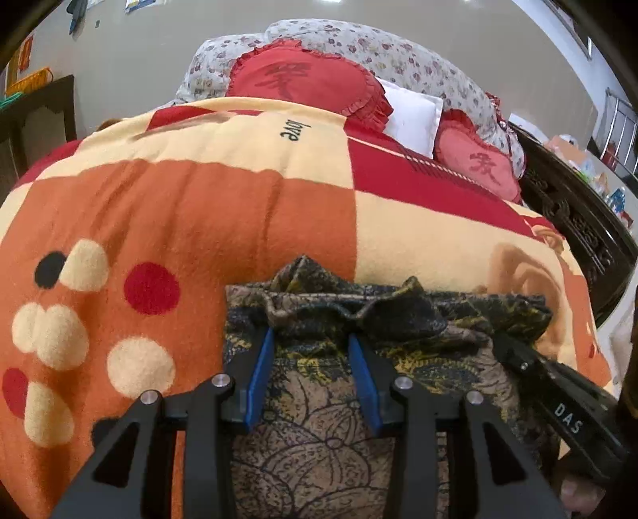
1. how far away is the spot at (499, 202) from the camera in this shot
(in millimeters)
approx. 250 millimeters
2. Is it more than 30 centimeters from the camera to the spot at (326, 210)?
no
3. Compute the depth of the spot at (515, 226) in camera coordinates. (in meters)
approx. 0.202 meters
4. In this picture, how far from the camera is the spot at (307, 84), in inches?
approx. 16.6 inches
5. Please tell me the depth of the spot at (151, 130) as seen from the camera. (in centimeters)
approx. 19.0 centimeters
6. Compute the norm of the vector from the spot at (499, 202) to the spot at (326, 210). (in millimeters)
approx. 284 millimeters
